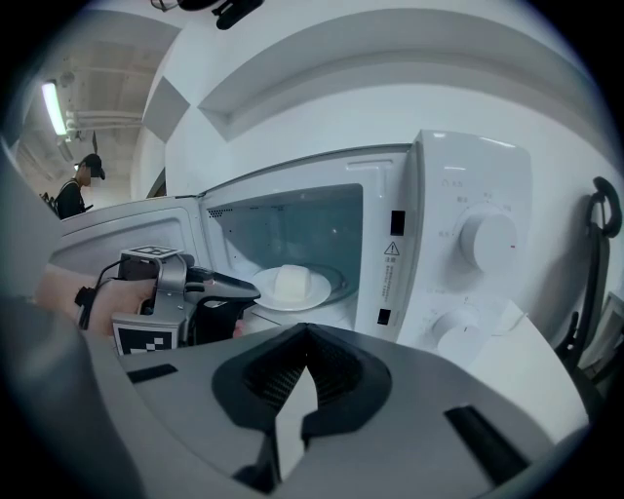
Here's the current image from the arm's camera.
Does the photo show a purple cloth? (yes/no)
no
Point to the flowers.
not found
Give a pixel on the plate, and its distance along the optical axis in inches.
column 319, row 289, 9.9 inches
what is distance of the spot at column 389, row 191 to the camera
I need it in inches.
approx. 4.4 inches
